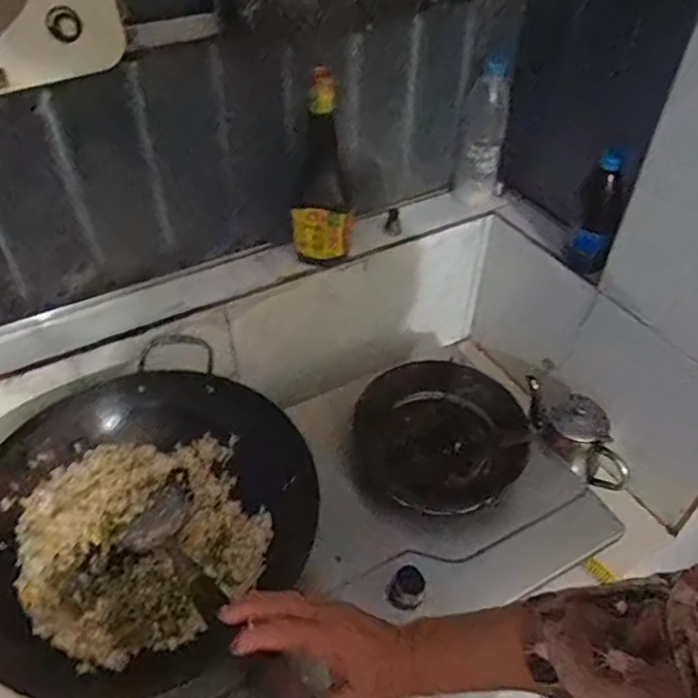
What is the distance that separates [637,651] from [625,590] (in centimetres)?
3.7

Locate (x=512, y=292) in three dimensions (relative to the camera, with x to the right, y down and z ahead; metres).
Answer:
(0.268, -0.092, 1.037)

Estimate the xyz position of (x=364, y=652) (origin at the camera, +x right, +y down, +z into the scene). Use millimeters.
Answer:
(12, 230, 480)

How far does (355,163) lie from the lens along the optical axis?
913 mm

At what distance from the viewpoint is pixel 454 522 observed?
33.63 inches

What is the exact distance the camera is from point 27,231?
0.745 m

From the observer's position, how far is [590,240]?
845mm

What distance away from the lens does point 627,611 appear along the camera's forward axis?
418 millimetres

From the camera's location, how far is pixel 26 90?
632 mm

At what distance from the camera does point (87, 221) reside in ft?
2.529

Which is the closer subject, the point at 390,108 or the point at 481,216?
the point at 390,108

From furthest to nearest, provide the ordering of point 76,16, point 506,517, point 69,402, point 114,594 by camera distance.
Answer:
point 506,517
point 69,402
point 114,594
point 76,16

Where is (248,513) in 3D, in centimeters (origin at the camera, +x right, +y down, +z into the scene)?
(-11.9, 19.5, 75.0)

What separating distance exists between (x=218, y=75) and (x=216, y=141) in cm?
8.1

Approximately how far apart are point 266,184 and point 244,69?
0.150m

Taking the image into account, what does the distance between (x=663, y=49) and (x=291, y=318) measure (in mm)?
567

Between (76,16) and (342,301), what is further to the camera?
(342,301)

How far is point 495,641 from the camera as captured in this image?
0.479 m

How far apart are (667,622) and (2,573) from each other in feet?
2.059

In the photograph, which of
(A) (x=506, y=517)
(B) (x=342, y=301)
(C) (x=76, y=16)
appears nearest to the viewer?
(C) (x=76, y=16)

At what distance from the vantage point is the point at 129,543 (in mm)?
738

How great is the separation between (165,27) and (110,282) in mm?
323

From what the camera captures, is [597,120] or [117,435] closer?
[117,435]
